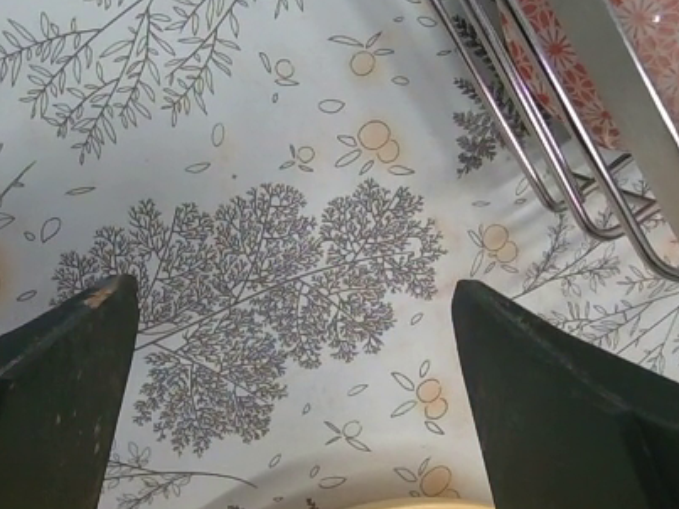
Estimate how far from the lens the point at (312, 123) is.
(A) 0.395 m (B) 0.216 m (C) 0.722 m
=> (B) 0.216 m
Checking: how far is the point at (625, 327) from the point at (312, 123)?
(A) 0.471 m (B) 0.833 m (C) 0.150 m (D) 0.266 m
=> (C) 0.150 m
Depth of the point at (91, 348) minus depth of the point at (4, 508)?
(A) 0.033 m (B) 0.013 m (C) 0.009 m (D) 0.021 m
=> (A) 0.033 m
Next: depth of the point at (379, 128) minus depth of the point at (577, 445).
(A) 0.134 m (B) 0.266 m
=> (A) 0.134 m
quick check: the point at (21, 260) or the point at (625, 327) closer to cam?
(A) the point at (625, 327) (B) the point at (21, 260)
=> (B) the point at (21, 260)
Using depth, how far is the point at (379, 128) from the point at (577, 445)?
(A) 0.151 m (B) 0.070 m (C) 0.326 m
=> (A) 0.151 m
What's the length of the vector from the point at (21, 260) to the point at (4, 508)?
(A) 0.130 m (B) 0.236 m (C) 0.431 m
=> (A) 0.130 m
